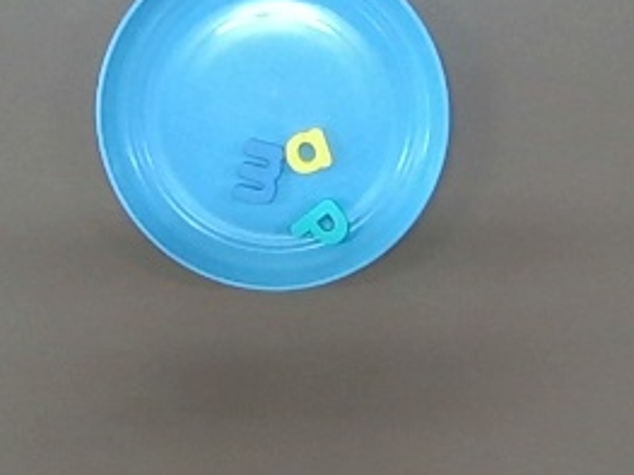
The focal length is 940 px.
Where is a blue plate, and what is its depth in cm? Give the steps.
Position in the image: (263, 42)
Edges: (97, 114), (447, 114)
Apparent size = 447 - 97 = 350 px
Real size ~ 19.7 cm
Distance = focal length * real size / apparent size = 940 * 19.7 / 350 = 52.9 cm
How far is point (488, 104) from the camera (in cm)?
54.7
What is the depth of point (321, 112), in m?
0.543
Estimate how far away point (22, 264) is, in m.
0.564
